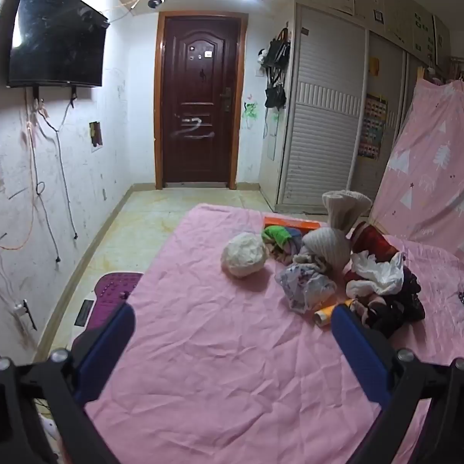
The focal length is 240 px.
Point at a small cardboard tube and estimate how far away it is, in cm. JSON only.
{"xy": [323, 317], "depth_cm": 21.5}
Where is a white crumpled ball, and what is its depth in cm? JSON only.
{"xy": [242, 254], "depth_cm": 27.0}
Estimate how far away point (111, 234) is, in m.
1.715
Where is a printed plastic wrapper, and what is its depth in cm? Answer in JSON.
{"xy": [303, 286], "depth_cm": 23.4}
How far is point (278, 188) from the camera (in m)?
2.082
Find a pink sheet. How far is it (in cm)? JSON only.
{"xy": [213, 345], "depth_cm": 19.6}
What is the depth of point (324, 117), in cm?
173.7
